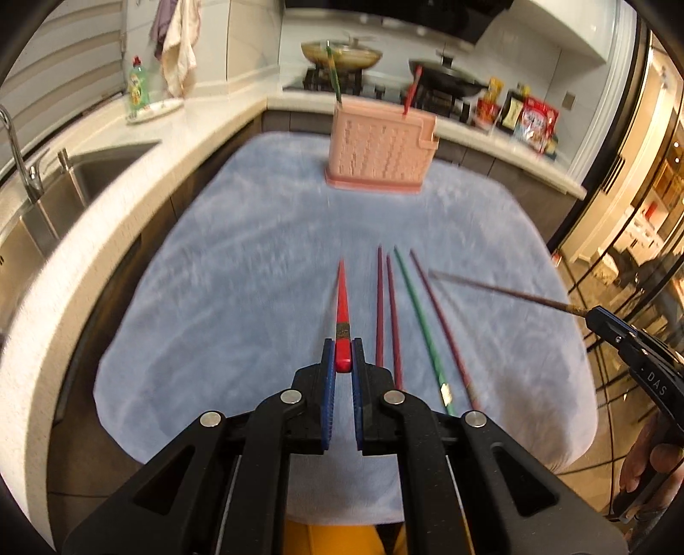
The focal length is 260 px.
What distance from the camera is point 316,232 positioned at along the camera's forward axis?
365mm

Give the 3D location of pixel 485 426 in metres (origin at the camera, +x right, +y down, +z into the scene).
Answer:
(0.039, 0.040, 0.055)

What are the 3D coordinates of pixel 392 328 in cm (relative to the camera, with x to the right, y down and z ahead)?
(5.7, 5.7, 28.9)

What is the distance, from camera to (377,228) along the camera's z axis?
39.3 cm

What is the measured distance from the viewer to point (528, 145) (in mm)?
870

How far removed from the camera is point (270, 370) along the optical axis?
0.782 feet

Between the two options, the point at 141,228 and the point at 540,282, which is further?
the point at 540,282

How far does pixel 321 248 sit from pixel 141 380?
275 millimetres

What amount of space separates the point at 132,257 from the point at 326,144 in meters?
0.474

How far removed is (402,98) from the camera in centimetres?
76.5

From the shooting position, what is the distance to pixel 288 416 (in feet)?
0.226

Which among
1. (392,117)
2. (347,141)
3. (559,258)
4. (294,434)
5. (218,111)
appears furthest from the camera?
(559,258)

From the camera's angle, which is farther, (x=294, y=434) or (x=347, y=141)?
(x=347, y=141)

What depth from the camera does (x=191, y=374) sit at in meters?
0.218

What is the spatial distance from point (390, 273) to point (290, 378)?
183mm

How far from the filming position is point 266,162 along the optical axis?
1.552ft

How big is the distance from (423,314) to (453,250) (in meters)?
0.147

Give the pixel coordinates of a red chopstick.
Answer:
(342, 299)
